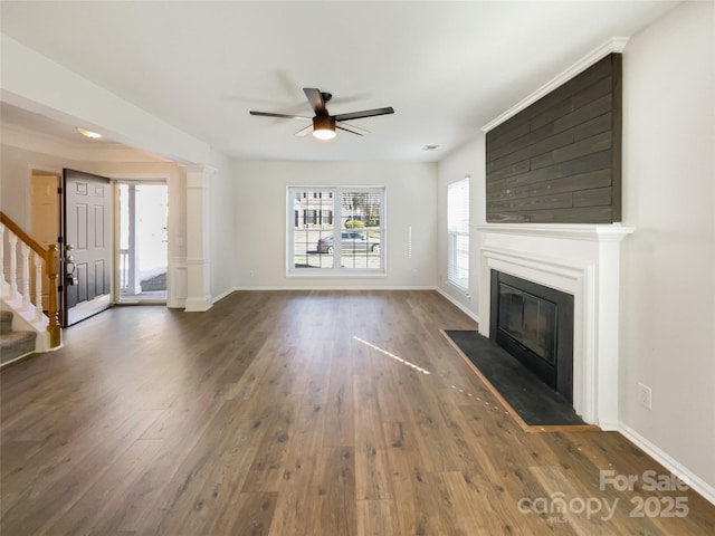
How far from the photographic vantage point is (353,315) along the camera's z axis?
547 centimetres

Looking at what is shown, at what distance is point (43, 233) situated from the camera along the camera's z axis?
5.57 metres

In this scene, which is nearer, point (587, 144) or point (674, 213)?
point (674, 213)

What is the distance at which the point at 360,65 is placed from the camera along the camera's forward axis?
2.83 m

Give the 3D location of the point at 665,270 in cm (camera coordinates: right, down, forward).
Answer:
(173, 2, 203)

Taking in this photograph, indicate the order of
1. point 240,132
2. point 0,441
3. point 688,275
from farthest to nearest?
point 240,132 → point 0,441 → point 688,275

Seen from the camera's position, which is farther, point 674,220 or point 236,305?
point 236,305

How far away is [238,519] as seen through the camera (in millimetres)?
1648

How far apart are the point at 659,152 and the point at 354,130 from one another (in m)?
3.14

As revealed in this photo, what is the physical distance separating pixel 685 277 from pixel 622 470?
110cm

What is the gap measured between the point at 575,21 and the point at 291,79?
2098mm

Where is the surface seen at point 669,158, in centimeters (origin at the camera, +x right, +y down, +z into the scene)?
(173, -61, 200)

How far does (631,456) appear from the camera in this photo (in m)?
2.12

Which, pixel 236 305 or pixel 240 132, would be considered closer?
pixel 240 132

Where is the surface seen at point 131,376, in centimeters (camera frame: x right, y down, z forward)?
(-203, 98, 325)

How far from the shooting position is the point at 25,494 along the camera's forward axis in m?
1.80

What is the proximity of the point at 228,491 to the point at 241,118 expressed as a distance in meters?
3.86

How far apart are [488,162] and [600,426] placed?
3.03 m

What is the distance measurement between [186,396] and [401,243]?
5419 mm

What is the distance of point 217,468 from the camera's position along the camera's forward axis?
2.00 m

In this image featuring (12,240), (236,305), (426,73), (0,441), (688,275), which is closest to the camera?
(688,275)

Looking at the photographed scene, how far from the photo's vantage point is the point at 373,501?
1.76 metres

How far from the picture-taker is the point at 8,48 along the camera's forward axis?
2.44 metres
